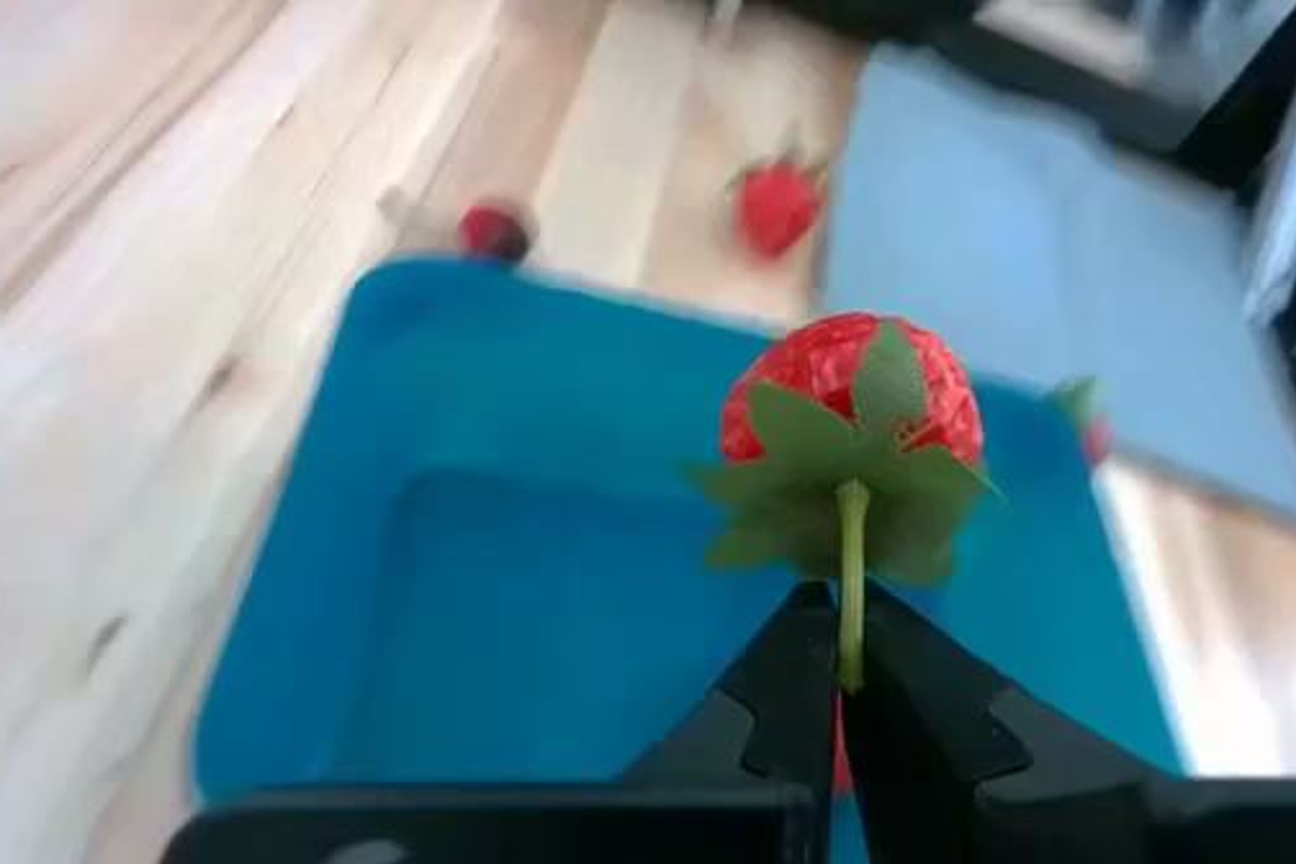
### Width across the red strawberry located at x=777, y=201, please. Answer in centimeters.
3.6 cm

